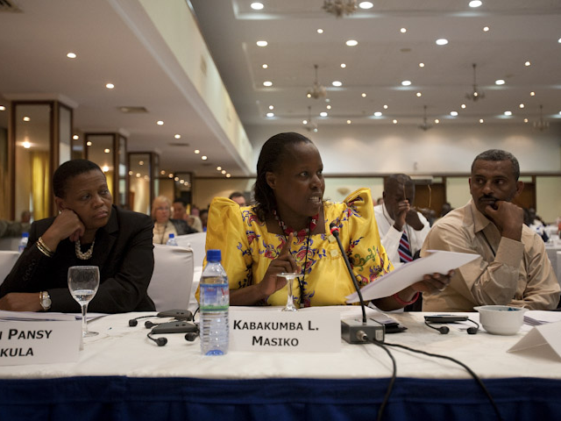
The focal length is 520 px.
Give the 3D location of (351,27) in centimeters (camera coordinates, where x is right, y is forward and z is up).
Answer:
(123, 902, 319)

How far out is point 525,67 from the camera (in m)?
11.3

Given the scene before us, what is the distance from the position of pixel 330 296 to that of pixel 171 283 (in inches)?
33.3

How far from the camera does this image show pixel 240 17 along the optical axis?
8856 mm

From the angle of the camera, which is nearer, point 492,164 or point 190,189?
point 492,164

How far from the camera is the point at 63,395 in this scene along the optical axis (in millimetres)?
929

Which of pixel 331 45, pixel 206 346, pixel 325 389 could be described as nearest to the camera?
pixel 325 389

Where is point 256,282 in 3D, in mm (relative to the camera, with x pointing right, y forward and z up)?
(-81, 1749, -244)

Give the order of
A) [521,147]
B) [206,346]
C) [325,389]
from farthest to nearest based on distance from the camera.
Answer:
1. [521,147]
2. [206,346]
3. [325,389]

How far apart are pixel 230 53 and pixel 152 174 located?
3.95 metres

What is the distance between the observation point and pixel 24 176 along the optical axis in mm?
7349

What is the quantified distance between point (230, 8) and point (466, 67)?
219 inches

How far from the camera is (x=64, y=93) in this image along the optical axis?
23.9 feet

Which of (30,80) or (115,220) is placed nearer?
(115,220)

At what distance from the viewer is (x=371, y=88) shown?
1300 cm

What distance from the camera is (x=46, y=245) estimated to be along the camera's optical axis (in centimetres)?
181

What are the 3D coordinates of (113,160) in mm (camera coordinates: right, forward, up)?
(-3325, 10320, 1004)

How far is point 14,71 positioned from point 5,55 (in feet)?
1.96

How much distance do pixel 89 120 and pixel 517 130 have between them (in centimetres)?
1417

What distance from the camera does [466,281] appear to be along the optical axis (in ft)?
6.12

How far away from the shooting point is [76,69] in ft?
20.3

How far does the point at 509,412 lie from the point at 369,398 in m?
0.25

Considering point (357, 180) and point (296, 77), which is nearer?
point (296, 77)
